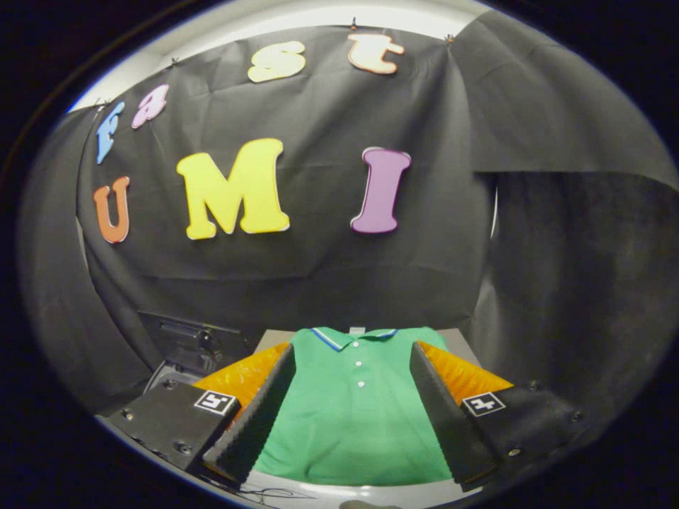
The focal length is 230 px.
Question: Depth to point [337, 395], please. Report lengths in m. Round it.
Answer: around 0.25 m

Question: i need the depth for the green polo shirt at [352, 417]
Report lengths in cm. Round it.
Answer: around 21 cm

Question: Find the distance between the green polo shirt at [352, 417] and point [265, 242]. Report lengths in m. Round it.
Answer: around 0.61 m

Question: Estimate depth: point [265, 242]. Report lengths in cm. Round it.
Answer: around 71 cm

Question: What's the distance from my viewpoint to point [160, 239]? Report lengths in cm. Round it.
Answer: around 68 cm

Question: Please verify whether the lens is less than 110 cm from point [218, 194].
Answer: yep

